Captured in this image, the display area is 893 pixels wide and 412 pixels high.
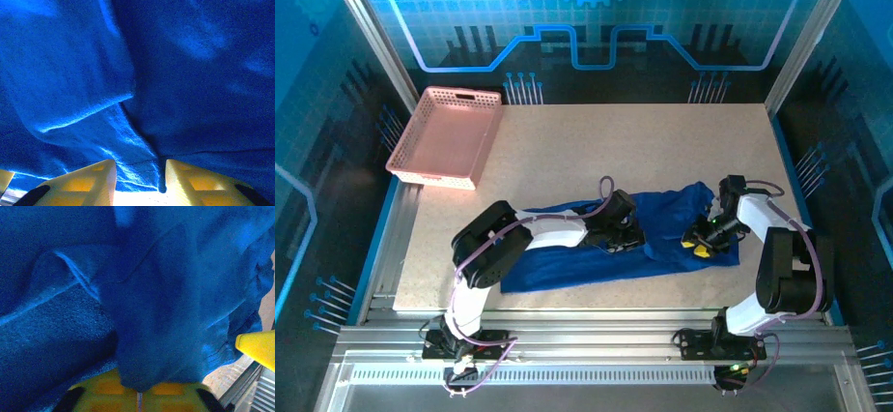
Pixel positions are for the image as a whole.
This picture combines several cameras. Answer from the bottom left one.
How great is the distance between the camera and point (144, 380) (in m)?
0.068

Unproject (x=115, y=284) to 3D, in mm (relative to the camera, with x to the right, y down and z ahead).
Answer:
(-9, -10, 73)

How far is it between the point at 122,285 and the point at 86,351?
0.040 m

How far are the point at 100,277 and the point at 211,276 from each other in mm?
94

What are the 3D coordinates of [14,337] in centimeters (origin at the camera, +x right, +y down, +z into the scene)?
(-4.7, 1.1, 6.4)

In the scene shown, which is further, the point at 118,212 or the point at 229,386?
the point at 229,386

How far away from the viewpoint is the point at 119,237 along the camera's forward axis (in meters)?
0.074

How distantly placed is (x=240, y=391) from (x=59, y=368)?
428 millimetres

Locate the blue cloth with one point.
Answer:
[163,314]

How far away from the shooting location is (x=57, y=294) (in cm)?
6.9

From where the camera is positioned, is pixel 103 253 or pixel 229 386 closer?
pixel 103 253

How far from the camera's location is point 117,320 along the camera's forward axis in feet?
0.255

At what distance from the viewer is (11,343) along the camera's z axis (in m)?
0.064

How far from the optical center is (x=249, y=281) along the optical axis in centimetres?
19.5

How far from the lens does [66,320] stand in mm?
75

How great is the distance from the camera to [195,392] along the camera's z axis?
0.197ft

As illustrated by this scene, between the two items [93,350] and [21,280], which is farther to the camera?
[93,350]

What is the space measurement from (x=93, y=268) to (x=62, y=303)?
0.068ft
